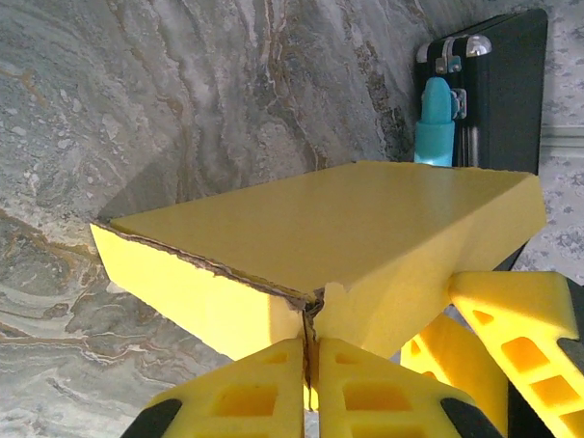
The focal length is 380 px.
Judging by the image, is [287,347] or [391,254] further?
[391,254]

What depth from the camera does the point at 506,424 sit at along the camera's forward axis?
0.462 feet

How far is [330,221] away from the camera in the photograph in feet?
0.483

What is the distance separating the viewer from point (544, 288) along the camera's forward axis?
0.123m

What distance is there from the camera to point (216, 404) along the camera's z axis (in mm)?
65

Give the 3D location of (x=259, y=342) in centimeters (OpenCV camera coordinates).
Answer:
(-0.9, 3.3, 10.1)

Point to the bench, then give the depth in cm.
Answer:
(134, 131), 18.2 cm

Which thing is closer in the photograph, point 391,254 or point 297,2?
point 391,254

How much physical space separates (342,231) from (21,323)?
141 mm

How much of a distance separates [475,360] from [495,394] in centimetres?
1.4

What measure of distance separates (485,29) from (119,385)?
1.254ft

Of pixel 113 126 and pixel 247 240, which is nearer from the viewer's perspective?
pixel 247 240

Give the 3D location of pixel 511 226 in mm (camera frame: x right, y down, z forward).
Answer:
(99, 3, 167)

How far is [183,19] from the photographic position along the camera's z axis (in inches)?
7.46

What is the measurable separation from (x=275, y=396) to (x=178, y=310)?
77 mm

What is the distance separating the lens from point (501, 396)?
0.149m

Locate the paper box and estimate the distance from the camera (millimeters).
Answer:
[327, 236], 130 millimeters

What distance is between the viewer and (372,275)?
0.334 ft

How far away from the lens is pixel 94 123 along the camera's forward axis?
169 millimetres
